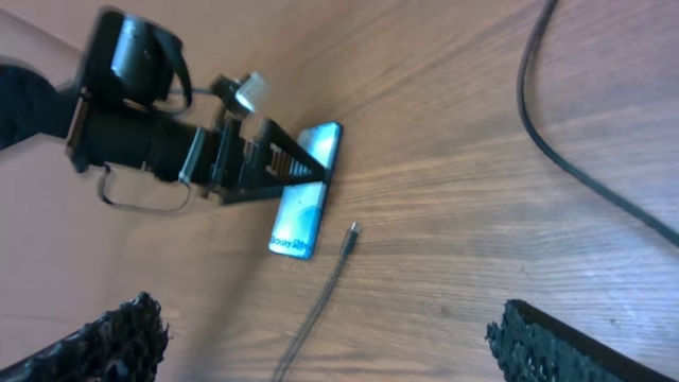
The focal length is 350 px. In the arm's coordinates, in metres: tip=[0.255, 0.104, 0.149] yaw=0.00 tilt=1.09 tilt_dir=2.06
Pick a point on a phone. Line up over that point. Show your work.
Phone: at (302, 200)
Spot straight below the gripper: (522, 341)
Offset right in the image ≈ -0.195 m
Offset up in the image ≈ 0.151 m
Image right, in the arm's axes = (cos(yaw), sin(yaw)) = (cos(0.00), sin(0.00)) = (1.000, 0.000)
Image up, in the arm's axes = (-sin(yaw), cos(yaw)) = (0.000, 1.000)
Move = offset right × image right + offset up × image up = -0.195 × (1.000, 0.000) + 0.151 × (0.000, 1.000) = (-0.195, 0.151) m
Target = tip + move = (0.255, 0.104) + (-0.195, 0.151) = (0.060, 0.255) m
Length of the move = √((-0.195)² + 0.151²) = 0.247 m
Lined up to begin with (within 0.02 m)? 0.247 ≥ 0.02, so no
